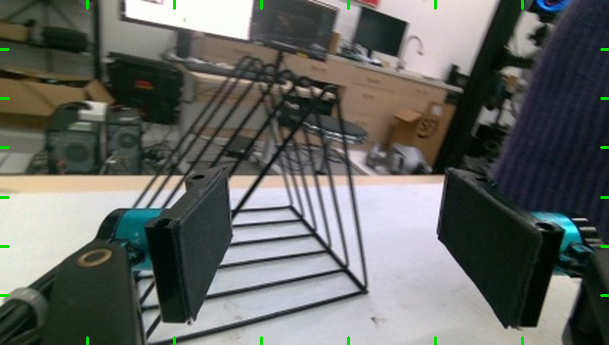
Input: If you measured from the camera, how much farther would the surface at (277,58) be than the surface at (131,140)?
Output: 20.3 in.
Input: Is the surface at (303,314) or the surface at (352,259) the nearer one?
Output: The surface at (303,314).
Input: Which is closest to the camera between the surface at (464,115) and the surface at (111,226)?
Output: The surface at (111,226).
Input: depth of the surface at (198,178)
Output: 3.5 in.
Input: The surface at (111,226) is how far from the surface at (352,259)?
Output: 11.6 in.
